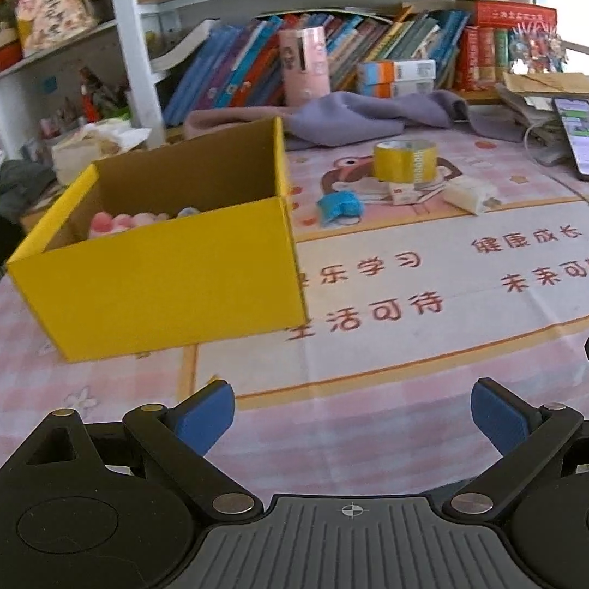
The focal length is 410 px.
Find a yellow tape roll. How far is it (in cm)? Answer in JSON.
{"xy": [400, 161], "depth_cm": 47.7}
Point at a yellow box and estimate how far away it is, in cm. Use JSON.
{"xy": [215, 275], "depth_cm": 28.0}
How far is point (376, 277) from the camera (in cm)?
37.1
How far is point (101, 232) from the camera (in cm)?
33.0
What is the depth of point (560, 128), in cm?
57.9
